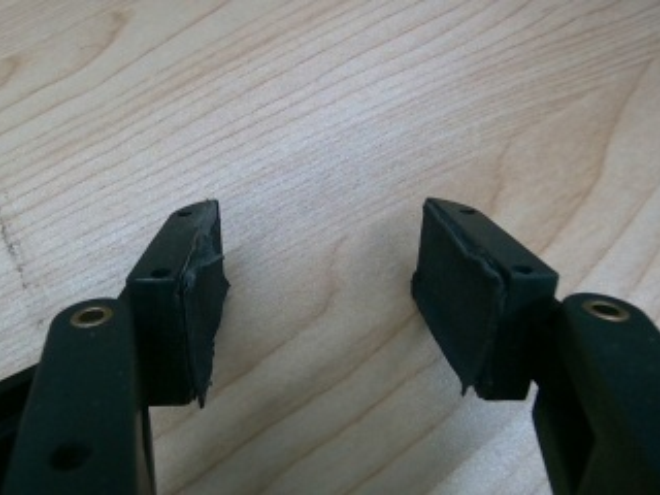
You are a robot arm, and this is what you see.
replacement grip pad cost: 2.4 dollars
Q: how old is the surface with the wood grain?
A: can't tell from the photo
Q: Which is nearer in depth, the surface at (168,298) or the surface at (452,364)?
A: The surface at (168,298)
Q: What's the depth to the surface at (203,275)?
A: 79 mm
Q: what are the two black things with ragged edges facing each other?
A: they're the fingers of the gripper.
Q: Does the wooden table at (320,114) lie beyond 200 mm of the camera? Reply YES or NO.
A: NO
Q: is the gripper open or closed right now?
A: it's open
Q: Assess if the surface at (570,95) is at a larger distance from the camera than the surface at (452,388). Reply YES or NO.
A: YES
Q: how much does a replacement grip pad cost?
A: 2.4 dollars
